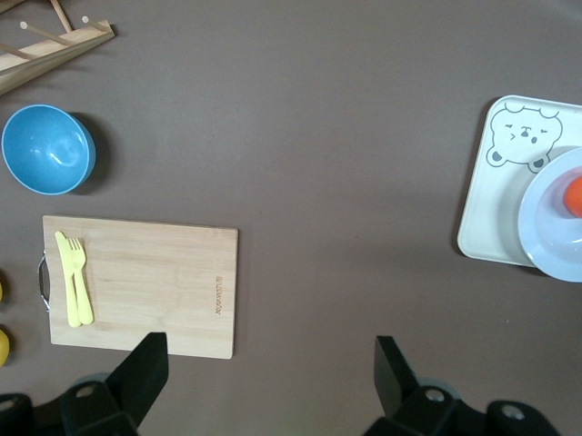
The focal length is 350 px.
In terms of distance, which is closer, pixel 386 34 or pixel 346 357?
pixel 386 34

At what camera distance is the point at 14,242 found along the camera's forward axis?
24.12 inches

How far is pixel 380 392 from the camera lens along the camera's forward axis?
13.9 centimetres

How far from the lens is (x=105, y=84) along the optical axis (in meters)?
0.562

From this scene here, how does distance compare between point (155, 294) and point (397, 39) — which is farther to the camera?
point (155, 294)

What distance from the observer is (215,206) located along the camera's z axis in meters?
0.593

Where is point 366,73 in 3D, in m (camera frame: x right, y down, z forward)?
(0.113, -0.234, 0.552)

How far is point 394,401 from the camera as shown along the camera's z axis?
4.70 inches

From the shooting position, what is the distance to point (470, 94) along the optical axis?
55.5 centimetres

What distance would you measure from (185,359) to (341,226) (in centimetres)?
37.5

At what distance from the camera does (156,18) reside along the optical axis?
1.778 ft

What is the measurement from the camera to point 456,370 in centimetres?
63.8

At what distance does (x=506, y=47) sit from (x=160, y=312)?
0.715 meters

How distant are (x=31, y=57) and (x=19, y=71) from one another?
39mm

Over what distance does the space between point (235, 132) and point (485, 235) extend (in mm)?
450

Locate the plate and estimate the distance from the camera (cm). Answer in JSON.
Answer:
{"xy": [550, 236], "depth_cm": 58.8}

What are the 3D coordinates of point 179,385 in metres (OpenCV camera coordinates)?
(-0.214, 0.306, 0.655)

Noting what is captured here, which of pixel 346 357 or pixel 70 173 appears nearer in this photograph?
pixel 70 173
